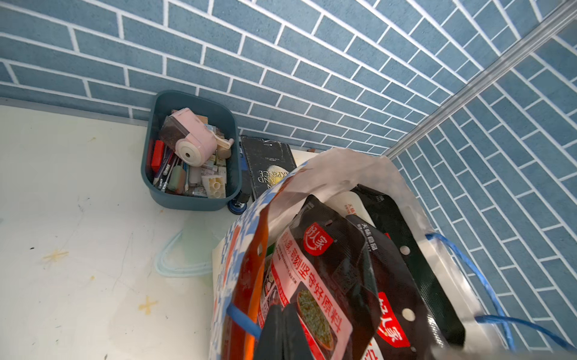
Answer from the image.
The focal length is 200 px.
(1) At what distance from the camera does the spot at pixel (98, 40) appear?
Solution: 324 millimeters
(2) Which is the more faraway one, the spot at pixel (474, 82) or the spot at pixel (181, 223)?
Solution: the spot at pixel (474, 82)
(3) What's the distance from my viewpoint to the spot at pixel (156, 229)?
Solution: 348 millimeters
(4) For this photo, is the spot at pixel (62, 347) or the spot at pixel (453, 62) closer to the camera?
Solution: the spot at pixel (62, 347)
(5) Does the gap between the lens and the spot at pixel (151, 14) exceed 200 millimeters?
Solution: yes
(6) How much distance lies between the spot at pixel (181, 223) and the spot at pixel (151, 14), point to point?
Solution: 319 millimeters
